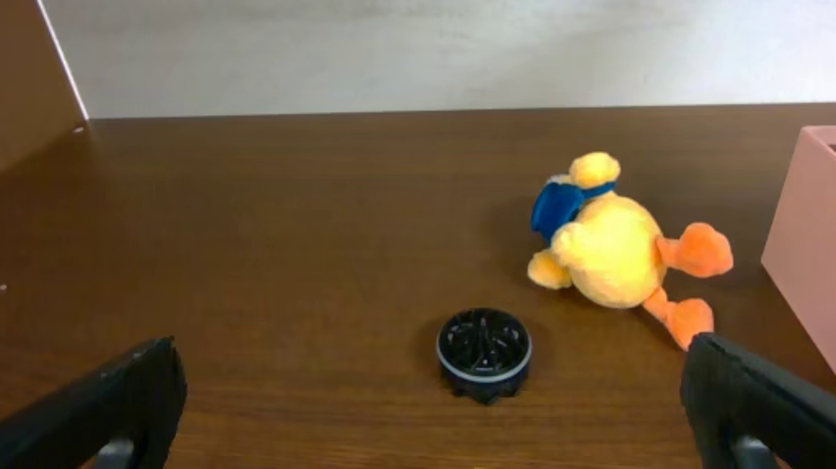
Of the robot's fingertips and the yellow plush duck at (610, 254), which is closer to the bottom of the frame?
the robot's fingertips
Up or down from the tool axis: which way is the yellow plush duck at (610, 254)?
down
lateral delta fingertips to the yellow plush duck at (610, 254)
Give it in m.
right by 0.100
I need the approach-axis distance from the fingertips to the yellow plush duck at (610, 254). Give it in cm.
18.3
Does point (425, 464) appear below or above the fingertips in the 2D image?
below
